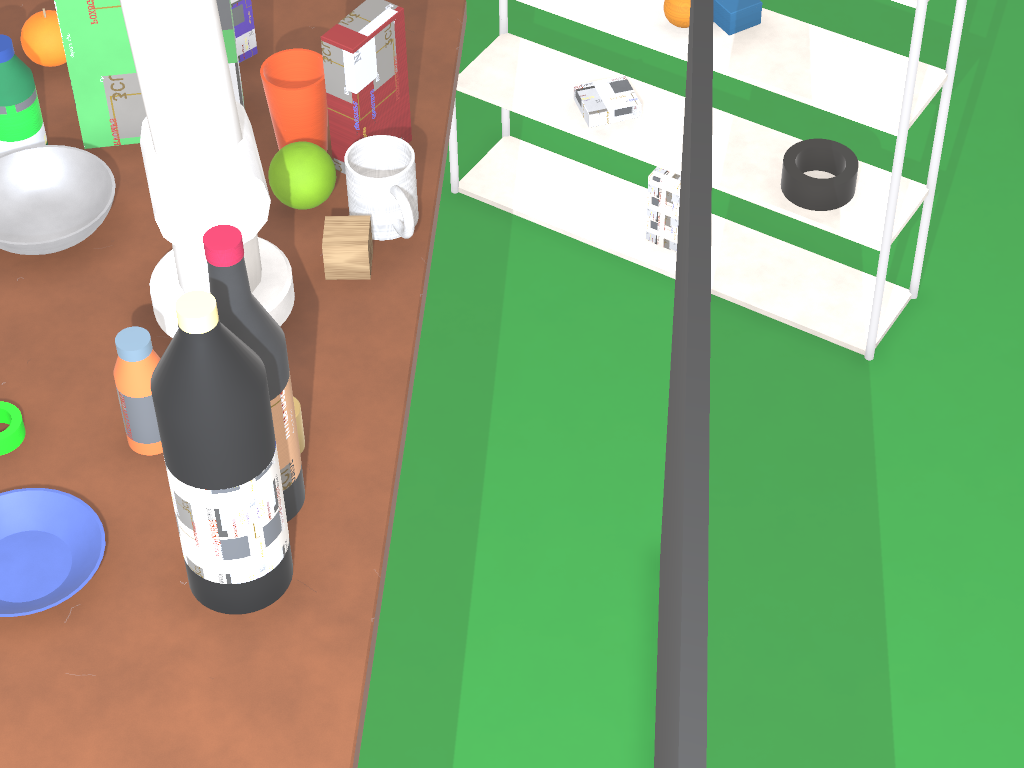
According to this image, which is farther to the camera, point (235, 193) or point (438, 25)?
point (438, 25)

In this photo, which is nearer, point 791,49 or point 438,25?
point 438,25

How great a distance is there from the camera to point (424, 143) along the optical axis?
2.168 metres

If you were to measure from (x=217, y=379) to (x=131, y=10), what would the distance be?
0.352m

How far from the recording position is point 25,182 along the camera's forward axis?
6.919 feet

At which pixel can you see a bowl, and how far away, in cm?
(51, 198), 210.9 cm

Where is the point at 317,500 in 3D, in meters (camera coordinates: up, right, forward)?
(-0.101, -0.168, 1.830)

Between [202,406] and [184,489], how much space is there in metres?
0.099

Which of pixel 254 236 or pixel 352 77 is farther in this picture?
pixel 352 77

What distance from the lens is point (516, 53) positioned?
346.2 cm

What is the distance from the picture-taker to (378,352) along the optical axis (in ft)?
6.417

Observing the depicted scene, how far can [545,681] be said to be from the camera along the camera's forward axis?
285.8cm

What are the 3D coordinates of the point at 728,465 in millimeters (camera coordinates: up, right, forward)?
(-121, 320, 3127)

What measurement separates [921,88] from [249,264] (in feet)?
4.608

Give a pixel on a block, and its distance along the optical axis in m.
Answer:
(347,247), 1.996 m

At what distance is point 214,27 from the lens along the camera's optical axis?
5.769ft

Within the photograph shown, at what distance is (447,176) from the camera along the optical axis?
11.810ft

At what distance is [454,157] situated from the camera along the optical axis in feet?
11.525

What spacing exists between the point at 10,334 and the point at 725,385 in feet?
4.903
